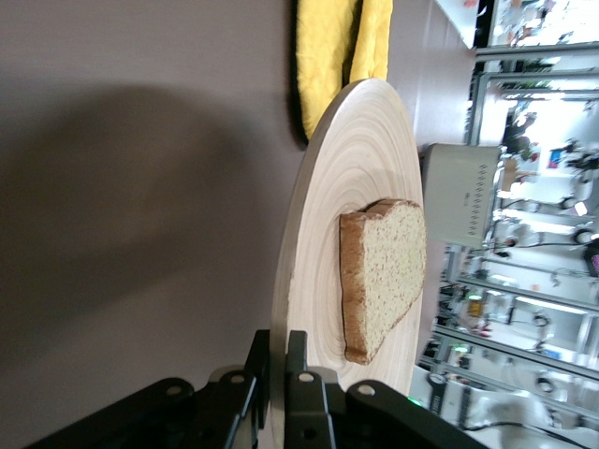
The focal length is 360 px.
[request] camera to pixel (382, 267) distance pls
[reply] It's about 0.261 m away.
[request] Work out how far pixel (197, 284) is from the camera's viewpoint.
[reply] Estimated at 0.297 m.
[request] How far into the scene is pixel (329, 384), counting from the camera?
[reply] Estimated at 0.124 m.
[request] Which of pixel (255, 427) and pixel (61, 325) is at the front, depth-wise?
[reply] Pretty sure it's pixel (255, 427).
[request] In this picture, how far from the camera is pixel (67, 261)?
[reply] I'd say 0.204 m.
